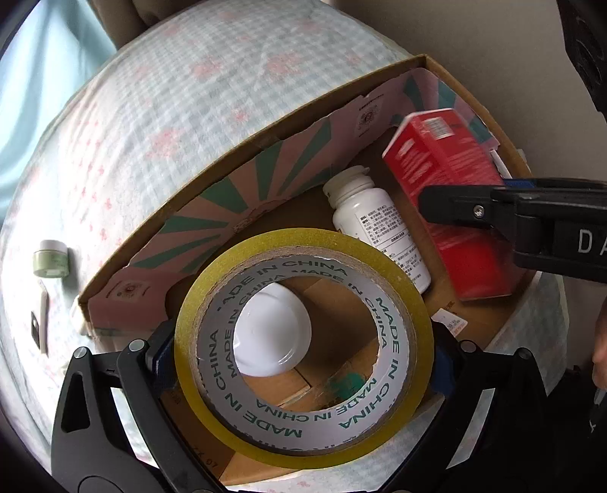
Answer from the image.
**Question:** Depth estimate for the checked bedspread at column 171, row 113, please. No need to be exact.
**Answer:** 9 in

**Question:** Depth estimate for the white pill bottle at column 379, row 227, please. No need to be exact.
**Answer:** 6 in

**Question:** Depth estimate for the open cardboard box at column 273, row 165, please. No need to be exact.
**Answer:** 5 in

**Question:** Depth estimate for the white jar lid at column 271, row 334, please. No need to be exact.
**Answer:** 6 in

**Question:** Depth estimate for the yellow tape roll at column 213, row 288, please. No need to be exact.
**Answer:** 3 in

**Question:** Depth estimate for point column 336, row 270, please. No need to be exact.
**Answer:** 3 in

